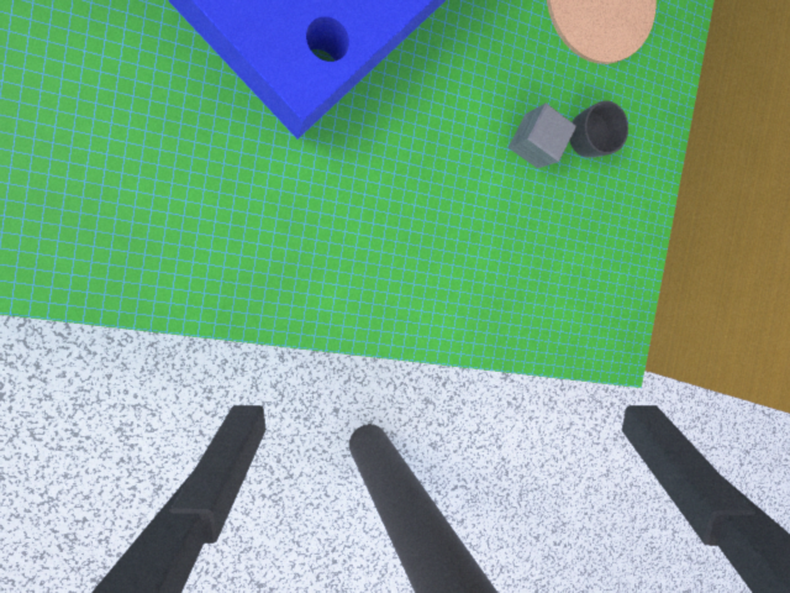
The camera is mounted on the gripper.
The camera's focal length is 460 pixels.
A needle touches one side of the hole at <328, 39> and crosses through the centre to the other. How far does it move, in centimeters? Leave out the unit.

2.4

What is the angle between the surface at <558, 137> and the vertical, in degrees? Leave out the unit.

90

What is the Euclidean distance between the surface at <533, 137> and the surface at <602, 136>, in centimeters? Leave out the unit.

8.2

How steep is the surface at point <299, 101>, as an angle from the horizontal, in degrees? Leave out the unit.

0

